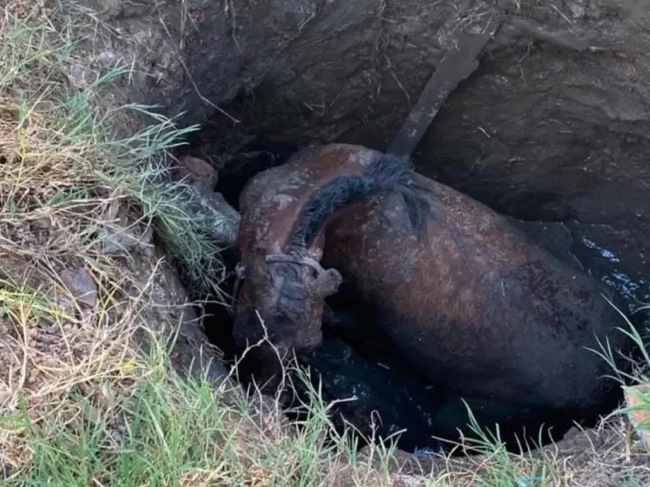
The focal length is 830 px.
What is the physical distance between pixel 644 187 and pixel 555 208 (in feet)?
1.48

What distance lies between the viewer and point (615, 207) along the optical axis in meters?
3.82

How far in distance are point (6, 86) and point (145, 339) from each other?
0.79m

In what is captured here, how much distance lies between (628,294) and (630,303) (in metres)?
0.09

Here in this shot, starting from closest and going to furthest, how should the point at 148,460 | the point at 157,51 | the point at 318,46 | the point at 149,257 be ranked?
the point at 148,460, the point at 149,257, the point at 157,51, the point at 318,46

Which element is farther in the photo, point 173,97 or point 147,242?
point 173,97

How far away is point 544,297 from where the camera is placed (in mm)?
3195

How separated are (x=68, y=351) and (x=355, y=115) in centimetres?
198

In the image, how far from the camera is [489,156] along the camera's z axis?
373cm

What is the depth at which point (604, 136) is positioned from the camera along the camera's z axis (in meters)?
3.45

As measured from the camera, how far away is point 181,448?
5.93 feet

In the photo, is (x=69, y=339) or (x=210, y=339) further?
(x=210, y=339)

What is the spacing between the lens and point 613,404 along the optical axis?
3.35 m

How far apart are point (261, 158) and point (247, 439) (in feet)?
5.73

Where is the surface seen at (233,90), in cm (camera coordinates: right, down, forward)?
(-34, -58, 312)

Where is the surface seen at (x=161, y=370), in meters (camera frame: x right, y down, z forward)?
(-0.37, 0.29, 1.88)

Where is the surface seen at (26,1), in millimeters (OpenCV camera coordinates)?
(-862, -700, 2398)

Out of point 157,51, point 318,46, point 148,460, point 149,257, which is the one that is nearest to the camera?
point 148,460

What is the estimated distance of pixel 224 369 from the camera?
95.4 inches

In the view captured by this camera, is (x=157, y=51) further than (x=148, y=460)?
Yes

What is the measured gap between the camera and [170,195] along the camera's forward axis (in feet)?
8.12

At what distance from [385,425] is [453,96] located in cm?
139

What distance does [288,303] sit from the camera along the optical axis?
102 inches
